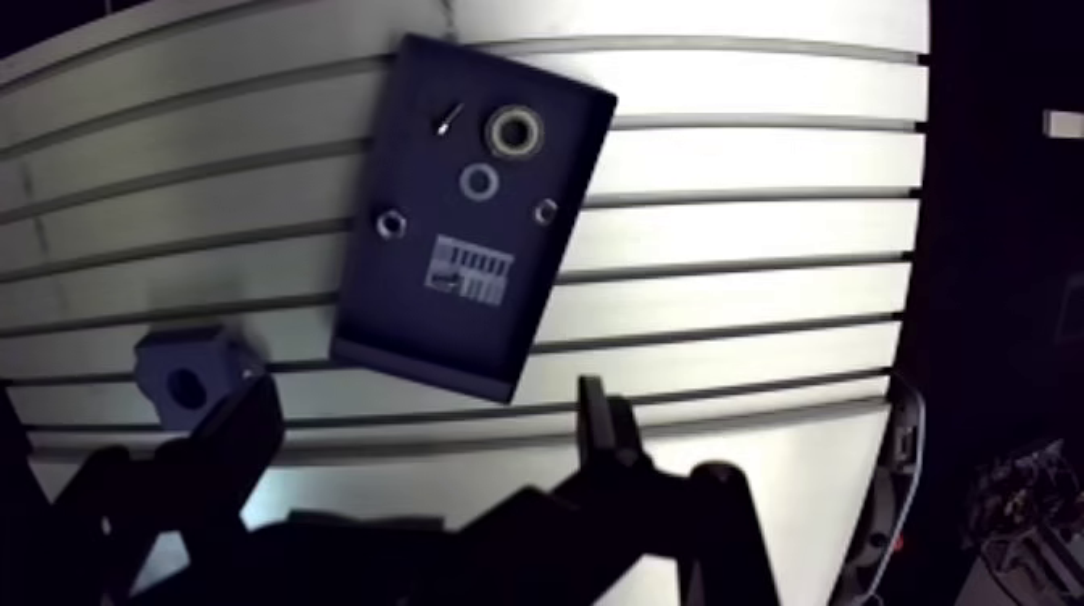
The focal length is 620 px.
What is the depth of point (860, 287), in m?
0.418
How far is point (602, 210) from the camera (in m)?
0.387
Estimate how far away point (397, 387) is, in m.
0.435
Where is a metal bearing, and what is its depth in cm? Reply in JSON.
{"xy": [513, 126], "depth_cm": 35.4}
